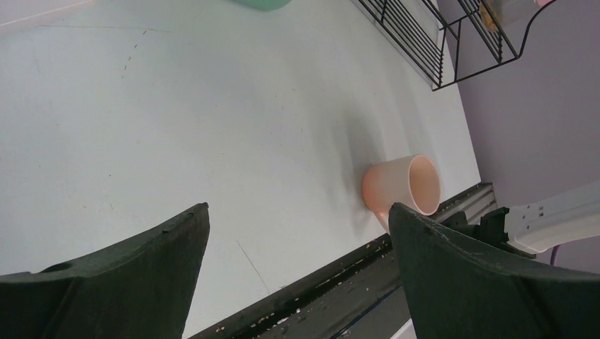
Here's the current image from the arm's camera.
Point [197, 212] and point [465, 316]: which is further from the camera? point [197, 212]
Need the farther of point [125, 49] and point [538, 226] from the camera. point [538, 226]
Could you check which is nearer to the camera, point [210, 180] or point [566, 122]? point [210, 180]
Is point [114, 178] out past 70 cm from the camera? no
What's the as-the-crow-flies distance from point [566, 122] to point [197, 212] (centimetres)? 83.5 cm
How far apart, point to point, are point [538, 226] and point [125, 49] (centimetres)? 56.8 cm
